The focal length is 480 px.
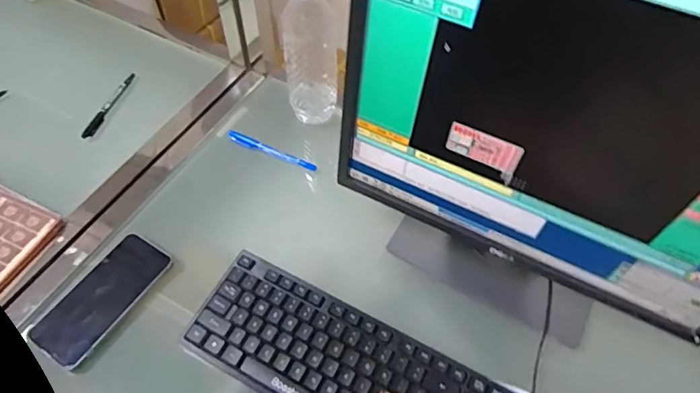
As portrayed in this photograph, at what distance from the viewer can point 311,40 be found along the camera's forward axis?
0.620 meters

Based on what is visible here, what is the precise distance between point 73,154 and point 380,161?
0.583 meters

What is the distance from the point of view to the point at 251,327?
522mm

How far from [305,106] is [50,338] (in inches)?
16.99

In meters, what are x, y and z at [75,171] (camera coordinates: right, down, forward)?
(-0.467, -0.043, 0.813)

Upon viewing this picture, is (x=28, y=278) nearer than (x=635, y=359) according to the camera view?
No

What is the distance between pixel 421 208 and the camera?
1.726ft

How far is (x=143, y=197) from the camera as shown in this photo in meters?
0.640

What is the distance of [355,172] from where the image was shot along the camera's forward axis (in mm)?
541

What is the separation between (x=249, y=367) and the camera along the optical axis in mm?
500

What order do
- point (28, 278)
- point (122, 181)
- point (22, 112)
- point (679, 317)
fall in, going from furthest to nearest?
point (22, 112), point (122, 181), point (28, 278), point (679, 317)

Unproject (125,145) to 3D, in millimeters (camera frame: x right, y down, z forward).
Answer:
(-406, -93, 863)

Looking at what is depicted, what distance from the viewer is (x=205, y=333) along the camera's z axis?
51.8 centimetres

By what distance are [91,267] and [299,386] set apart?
0.294m

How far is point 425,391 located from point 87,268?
41.5 centimetres

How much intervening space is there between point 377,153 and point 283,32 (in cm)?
23.5

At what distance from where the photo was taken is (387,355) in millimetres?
504

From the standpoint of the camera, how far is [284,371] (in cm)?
49.7

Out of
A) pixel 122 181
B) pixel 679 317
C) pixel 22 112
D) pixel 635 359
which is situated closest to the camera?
pixel 679 317

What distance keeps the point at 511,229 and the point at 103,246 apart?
0.478 m

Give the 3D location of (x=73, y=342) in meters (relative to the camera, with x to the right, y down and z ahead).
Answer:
(-0.302, 0.159, 0.522)

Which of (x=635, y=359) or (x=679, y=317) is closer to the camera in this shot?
(x=679, y=317)
